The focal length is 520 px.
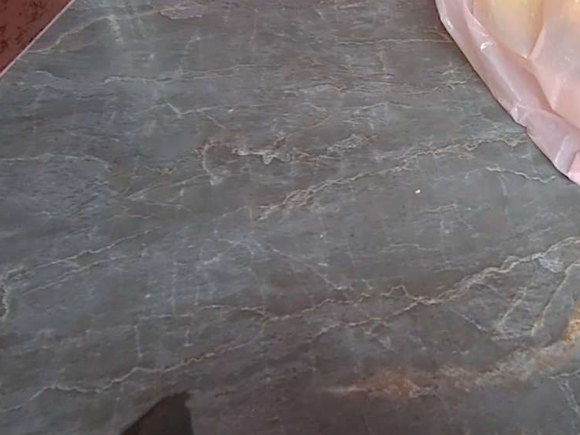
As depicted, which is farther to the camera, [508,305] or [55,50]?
[55,50]

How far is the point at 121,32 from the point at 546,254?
28.3cm

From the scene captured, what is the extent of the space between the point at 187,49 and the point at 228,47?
2.3 centimetres

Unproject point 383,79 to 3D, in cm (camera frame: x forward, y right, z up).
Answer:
(30.3, 5.4, 7.6)

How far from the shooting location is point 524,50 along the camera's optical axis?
0.800ft

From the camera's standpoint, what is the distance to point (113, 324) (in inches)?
9.38

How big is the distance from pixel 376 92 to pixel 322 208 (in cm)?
8.1

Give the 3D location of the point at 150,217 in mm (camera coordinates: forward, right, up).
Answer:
(267, -57, 3)

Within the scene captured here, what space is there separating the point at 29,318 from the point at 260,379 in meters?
0.093

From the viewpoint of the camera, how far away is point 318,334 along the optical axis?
0.220 m

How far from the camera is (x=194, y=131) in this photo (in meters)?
0.296

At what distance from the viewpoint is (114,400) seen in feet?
0.725

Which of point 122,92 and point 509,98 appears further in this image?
point 122,92

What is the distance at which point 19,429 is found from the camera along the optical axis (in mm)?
222

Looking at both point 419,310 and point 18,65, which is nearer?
point 419,310

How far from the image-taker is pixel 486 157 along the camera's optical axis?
0.841ft

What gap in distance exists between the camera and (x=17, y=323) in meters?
0.247

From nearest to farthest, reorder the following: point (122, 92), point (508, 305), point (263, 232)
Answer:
point (508, 305) → point (263, 232) → point (122, 92)

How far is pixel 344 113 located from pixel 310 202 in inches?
2.34

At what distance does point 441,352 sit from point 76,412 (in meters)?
0.126

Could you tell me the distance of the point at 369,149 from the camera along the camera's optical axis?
272 mm

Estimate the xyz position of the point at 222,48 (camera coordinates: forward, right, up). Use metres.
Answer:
(0.337, -0.039, 0.097)

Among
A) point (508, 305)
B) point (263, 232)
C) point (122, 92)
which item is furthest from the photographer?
point (122, 92)
